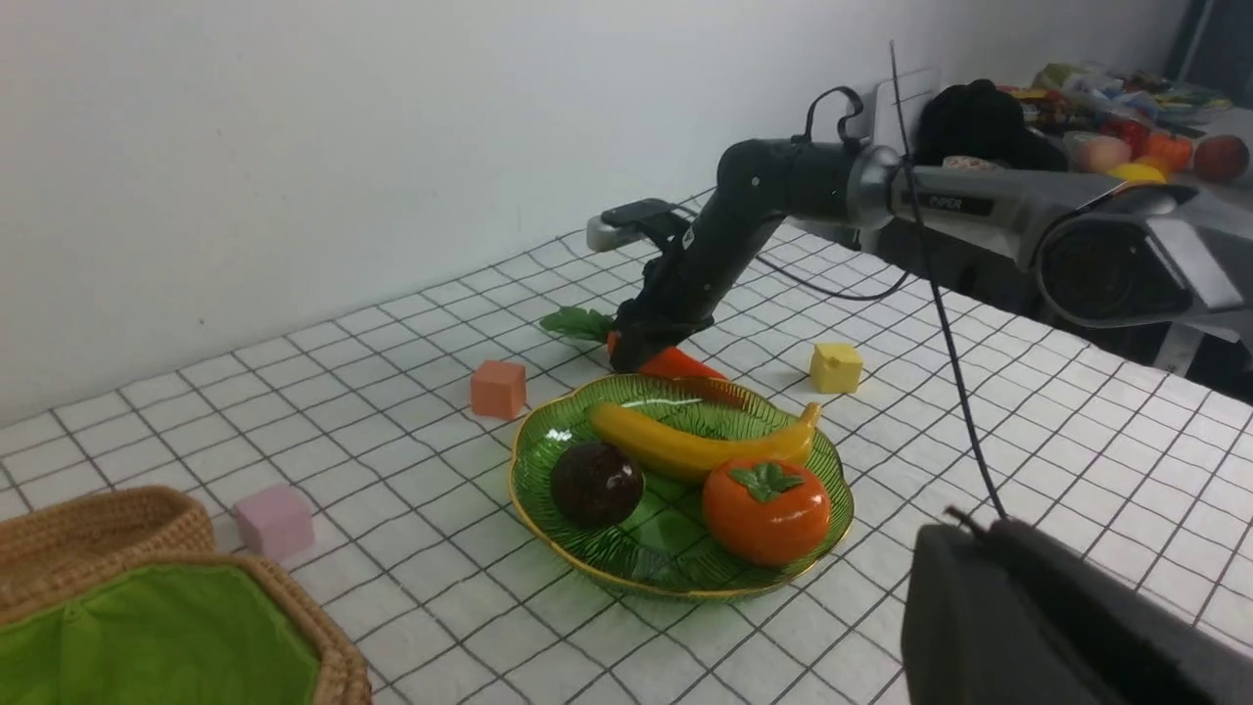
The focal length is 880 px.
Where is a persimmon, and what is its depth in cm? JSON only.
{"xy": [764, 497], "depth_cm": 59.0}
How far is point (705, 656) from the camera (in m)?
0.561
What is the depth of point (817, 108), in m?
1.282
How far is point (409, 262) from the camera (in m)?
0.908
